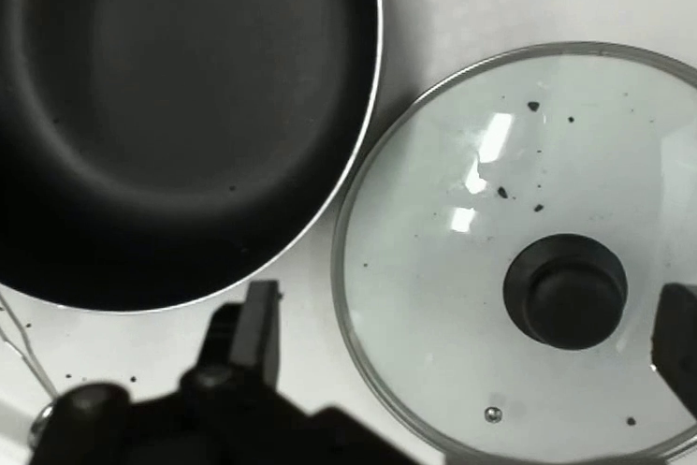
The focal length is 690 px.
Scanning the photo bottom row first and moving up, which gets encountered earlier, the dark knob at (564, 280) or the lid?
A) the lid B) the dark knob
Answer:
B
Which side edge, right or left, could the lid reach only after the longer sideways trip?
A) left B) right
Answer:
A
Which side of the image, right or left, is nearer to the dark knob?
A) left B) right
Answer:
B
